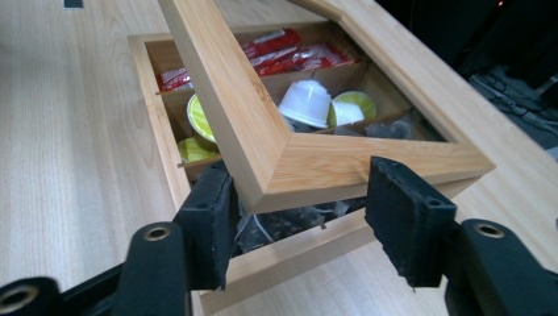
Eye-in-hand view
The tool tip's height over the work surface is 6 inches.
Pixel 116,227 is 0 inches above the work surface.
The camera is 9 inches above the work surface.
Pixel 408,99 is 3 inches above the work surface.
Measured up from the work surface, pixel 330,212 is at 2 inches.
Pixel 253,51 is 3 inches above the work surface.
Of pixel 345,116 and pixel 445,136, pixel 345,116 is lower.
